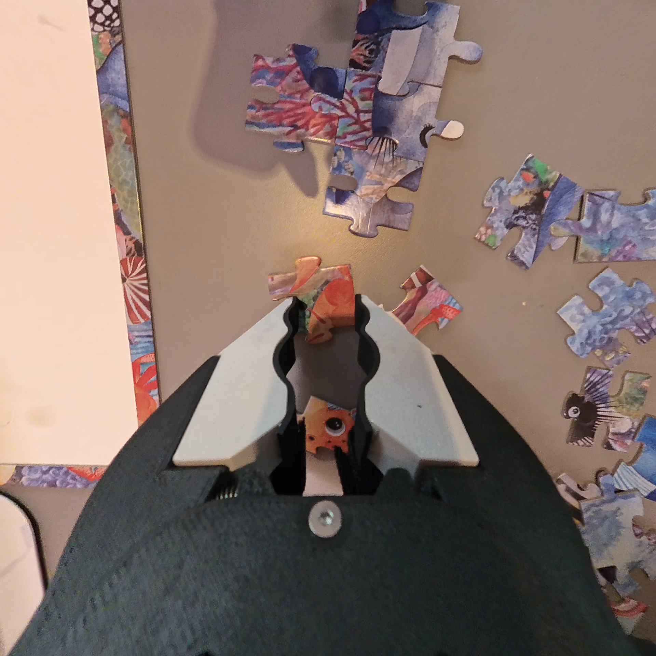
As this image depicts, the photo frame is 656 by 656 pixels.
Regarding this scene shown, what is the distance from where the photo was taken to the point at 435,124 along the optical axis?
0.138 metres

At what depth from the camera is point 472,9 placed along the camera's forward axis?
13.0cm

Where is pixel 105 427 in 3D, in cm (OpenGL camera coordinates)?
(-13.8, -6.2, -17.1)

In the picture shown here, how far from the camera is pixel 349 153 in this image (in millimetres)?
142

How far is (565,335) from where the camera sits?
15.3cm

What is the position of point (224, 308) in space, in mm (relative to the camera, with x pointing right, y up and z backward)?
(-59, 11, -157)

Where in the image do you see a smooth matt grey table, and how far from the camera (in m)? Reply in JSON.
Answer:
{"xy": [199, 230], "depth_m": 0.151}

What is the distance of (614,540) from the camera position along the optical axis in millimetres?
169

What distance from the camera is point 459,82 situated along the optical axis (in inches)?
5.35

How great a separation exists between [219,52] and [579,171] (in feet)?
0.624

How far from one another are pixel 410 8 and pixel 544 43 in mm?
66

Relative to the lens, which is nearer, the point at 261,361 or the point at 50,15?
the point at 261,361

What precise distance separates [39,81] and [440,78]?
203mm

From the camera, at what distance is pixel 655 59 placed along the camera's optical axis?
13.0 cm

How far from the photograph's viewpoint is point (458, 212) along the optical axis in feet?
0.476

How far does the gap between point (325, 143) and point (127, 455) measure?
0.154m

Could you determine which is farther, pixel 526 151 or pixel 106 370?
pixel 106 370

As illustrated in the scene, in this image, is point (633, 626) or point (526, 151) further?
point (633, 626)
